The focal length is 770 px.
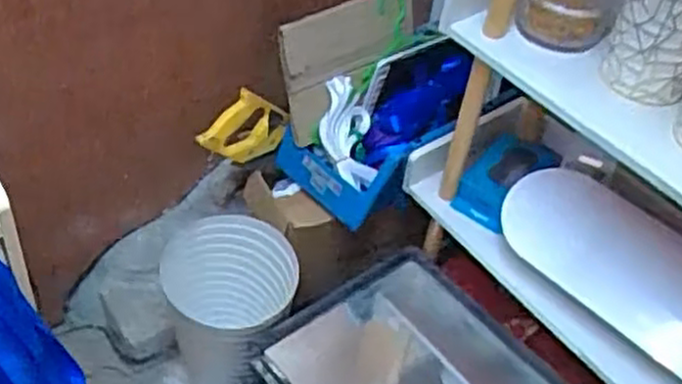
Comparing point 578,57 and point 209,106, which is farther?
point 209,106

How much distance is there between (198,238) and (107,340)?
0.287 meters

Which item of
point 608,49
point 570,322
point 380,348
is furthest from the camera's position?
point 380,348

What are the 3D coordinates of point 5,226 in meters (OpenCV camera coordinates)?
(-0.279, 0.030, 0.614)

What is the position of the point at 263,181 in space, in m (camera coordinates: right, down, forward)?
(-0.138, -0.019, 1.354)

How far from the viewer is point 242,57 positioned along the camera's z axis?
1.271 metres

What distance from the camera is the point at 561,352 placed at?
1.281 meters

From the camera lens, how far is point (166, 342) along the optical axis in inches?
56.20

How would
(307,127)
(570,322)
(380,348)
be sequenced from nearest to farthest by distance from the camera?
(570,322) < (307,127) < (380,348)

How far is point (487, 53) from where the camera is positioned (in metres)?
1.048

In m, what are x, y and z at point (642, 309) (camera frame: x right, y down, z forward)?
(0.449, 0.172, 1.269)

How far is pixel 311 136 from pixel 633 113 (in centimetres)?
54.1

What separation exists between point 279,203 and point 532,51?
0.511 meters

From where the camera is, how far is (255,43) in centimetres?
124.9

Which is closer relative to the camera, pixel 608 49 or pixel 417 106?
pixel 608 49

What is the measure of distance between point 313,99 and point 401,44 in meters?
0.192

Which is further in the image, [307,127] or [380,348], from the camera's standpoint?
[380,348]

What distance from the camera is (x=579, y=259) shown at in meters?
1.239

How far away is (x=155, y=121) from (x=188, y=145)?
0.078 metres

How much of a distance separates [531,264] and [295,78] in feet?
1.511

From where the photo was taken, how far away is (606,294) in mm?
1262

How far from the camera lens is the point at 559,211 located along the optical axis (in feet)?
3.967

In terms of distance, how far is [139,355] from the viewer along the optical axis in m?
1.436
